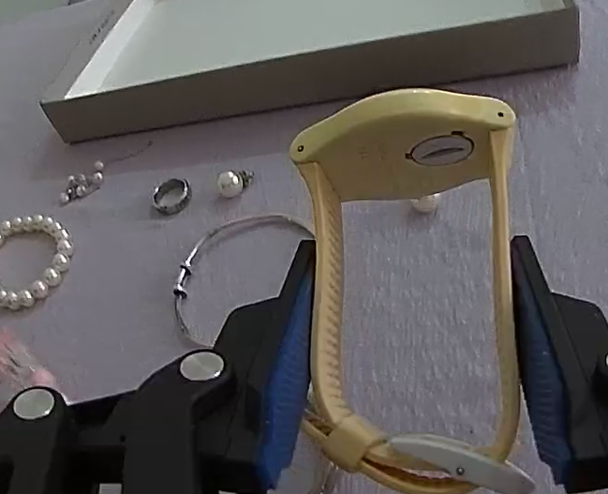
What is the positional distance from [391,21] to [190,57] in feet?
0.473

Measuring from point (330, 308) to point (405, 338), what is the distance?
103 millimetres

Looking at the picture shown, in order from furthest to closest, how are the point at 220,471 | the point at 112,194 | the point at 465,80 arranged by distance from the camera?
1. the point at 112,194
2. the point at 465,80
3. the point at 220,471

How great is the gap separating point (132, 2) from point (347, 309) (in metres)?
0.352

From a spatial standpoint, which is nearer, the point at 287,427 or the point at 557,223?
the point at 287,427

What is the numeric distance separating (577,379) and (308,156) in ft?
0.228

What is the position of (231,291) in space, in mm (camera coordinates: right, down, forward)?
(-31, 20, 249)

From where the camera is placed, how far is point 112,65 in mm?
411

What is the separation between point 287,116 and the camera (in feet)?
1.016

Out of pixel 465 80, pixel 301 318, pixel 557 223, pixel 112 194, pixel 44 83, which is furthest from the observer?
pixel 44 83

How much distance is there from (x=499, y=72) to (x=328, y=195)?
19.3 centimetres

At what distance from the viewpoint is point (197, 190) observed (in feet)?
0.971

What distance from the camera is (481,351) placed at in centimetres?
19.5

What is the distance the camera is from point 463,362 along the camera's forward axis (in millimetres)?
195

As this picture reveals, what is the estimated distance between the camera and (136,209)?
304 millimetres

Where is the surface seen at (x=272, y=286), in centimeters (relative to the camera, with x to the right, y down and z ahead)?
(-1.4, 1.7, 24.4)

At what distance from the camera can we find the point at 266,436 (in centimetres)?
7.9

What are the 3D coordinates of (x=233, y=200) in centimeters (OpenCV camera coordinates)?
(-3.5, -2.2, 28.3)

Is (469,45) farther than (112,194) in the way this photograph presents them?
No

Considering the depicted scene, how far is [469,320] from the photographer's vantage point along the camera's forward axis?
20.4 cm

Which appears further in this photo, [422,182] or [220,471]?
[422,182]

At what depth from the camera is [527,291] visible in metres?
0.095
